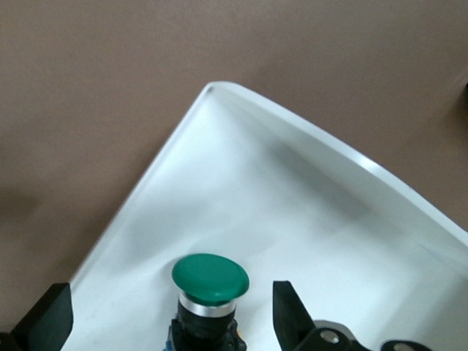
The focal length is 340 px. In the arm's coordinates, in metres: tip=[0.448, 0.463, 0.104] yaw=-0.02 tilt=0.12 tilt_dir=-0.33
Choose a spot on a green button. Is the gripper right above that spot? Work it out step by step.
Green button: pixel (211, 278)
Going straight down, the gripper lands at: (169, 269)
Error right in the image ≈ 0.018 m
Error up in the image ≈ 0.006 m (measured in the arm's xy plane; from this camera angle, the point appears below the landing spot)
Image right, in the arm's axes = (cos(yaw), sin(yaw)) = (cos(-0.02), sin(-0.02)) = (1.000, -0.020)
Image up, in the arm's axes = (-sin(yaw), cos(yaw)) = (0.020, 1.000)
Move = error right * image right + error up * image up = 0.018 * (1.000, -0.020) + 0.006 * (0.020, 1.000) = (0.018, 0.006) m
Target = tip + move = (0.448, 0.463) + (0.018, 0.006) = (0.466, 0.469) m
Length of the move = sqrt(0.018^2 + 0.006^2) = 0.019 m
Lined up (within 0.02 m)? 0.019 < 0.02, so yes
